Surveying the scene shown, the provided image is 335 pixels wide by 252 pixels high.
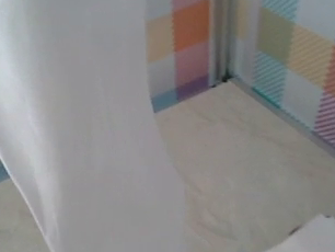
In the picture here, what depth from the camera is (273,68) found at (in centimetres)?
86.3

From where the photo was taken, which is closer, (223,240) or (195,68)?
(223,240)

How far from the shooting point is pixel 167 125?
0.845 m

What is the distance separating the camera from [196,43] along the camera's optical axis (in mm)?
927

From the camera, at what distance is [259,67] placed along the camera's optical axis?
897mm

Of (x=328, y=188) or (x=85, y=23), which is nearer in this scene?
(x=85, y=23)

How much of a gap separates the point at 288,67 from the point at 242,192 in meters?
0.262

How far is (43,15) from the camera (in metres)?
0.168

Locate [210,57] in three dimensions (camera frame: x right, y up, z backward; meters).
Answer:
(0.091, 0.147, -0.970)

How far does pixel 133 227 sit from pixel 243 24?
29.52 inches

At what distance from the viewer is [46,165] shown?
16.1 centimetres

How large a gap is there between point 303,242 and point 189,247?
16.0 cm

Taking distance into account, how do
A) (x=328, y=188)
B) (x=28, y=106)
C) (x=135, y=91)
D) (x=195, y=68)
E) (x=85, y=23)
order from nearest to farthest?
(x=28, y=106), (x=85, y=23), (x=135, y=91), (x=328, y=188), (x=195, y=68)

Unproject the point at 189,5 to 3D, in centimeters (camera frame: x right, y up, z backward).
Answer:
(4.0, 22.9, -86.5)

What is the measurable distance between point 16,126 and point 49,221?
0.128 feet

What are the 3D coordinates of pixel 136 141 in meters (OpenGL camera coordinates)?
(-0.016, -0.008, -0.211)

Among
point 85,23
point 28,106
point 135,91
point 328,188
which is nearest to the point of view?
point 28,106

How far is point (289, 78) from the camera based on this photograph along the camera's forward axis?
2.733 feet

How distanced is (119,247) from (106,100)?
6.8 cm

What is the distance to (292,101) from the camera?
846mm

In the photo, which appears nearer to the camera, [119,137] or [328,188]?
[119,137]

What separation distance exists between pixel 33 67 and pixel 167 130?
0.675 metres

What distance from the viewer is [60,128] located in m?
0.169
